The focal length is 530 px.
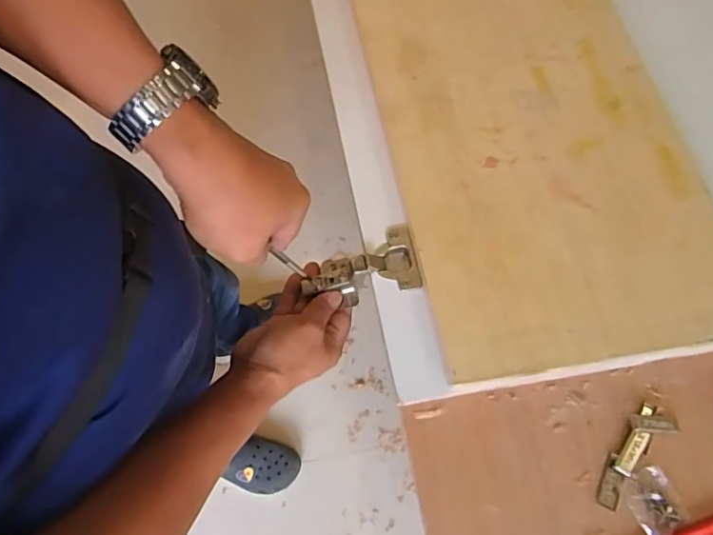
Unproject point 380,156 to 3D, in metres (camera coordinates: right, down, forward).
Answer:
(0.022, -0.108, 0.524)

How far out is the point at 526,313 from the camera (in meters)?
0.45

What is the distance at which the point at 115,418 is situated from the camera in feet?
1.01

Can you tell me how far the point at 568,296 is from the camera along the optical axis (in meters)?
0.46

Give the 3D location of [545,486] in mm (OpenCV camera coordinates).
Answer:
(151, 176, 441)

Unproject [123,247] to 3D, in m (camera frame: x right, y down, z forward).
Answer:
(-0.134, -0.011, 0.296)

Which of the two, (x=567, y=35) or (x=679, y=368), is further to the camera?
(x=567, y=35)

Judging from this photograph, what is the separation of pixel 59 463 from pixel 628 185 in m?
0.49

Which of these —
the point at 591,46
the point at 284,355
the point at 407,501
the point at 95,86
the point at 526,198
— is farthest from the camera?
the point at 407,501

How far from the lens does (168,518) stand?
0.33 meters

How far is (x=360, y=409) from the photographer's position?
1.22m

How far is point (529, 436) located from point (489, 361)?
77 millimetres

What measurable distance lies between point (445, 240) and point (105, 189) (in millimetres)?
286

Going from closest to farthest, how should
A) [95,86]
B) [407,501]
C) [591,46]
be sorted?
[95,86] → [591,46] → [407,501]

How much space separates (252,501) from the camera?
1133 millimetres

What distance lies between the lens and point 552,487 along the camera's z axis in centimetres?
44.1

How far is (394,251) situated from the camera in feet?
1.63

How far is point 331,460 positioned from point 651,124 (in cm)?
90.9

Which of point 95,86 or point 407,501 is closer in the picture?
point 95,86

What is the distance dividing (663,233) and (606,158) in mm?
84

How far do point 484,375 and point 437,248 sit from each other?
0.371 feet

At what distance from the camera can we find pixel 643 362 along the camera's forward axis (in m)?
0.46
